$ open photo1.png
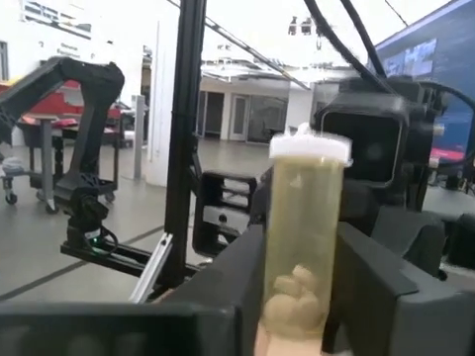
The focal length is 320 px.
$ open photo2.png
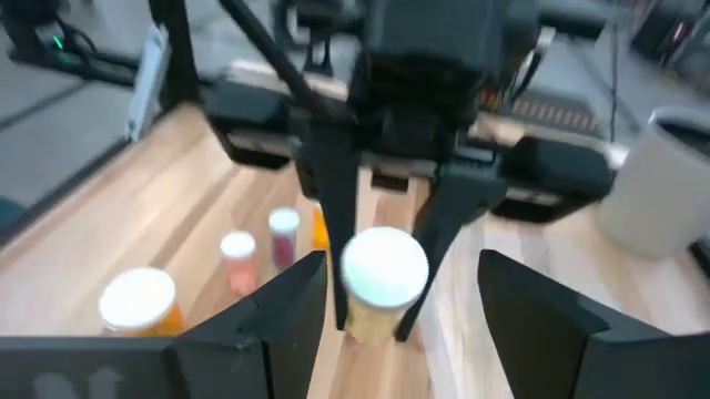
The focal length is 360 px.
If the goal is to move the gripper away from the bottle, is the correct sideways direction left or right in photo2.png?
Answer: right
